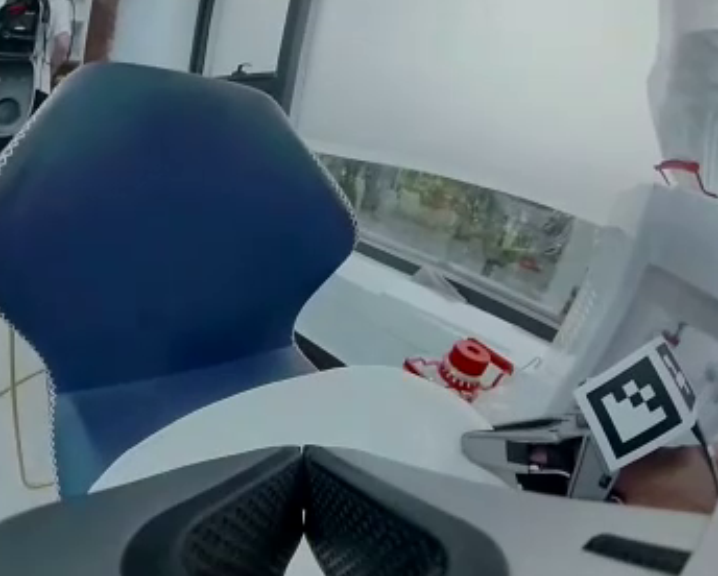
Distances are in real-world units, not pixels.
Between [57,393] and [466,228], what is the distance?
1.333 metres

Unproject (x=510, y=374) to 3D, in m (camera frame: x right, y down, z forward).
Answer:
(0.282, 0.157, 0.562)

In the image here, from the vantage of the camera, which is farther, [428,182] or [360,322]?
[428,182]

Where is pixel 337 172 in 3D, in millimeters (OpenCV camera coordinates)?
(-97, -570, 1502)

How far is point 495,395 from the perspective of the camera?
512 millimetres

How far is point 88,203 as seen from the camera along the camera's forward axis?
23.1cm

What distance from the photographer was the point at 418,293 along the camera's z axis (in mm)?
1057

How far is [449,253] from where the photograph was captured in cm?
133.3

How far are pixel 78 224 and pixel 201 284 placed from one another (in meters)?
0.158

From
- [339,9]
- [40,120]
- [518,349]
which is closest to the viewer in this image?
[40,120]

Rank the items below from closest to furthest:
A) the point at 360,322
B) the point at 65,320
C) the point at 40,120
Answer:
the point at 40,120, the point at 65,320, the point at 360,322

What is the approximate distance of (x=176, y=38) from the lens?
5.068ft

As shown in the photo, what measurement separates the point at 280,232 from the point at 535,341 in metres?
0.918

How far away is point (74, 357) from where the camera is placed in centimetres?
26.7

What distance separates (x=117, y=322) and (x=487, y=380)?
0.551 meters

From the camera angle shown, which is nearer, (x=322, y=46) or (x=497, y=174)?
(x=497, y=174)

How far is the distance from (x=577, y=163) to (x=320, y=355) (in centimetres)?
112.1

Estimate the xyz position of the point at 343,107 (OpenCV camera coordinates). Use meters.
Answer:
(-0.050, -0.828, 1.341)

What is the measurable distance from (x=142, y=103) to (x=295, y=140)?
207 millimetres

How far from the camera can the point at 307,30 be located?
4.224 feet

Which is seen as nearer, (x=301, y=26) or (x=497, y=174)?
(x=497, y=174)

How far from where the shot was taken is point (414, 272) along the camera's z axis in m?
1.228

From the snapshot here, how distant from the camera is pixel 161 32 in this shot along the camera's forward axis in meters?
1.448
